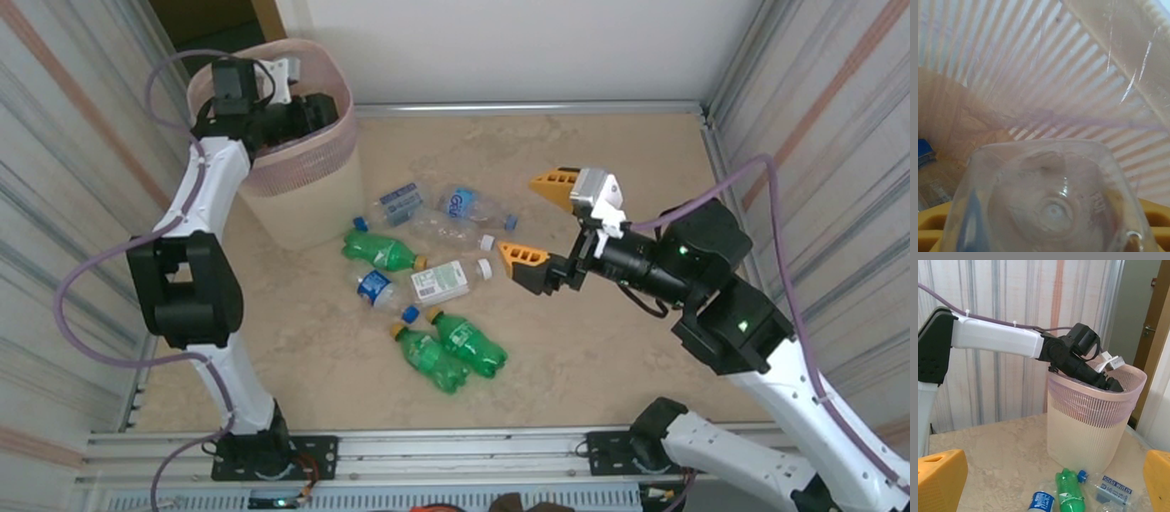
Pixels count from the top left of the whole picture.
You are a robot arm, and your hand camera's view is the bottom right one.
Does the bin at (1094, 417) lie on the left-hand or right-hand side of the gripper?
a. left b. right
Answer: b
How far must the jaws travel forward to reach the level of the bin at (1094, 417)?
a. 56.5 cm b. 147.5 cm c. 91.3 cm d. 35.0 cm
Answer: d
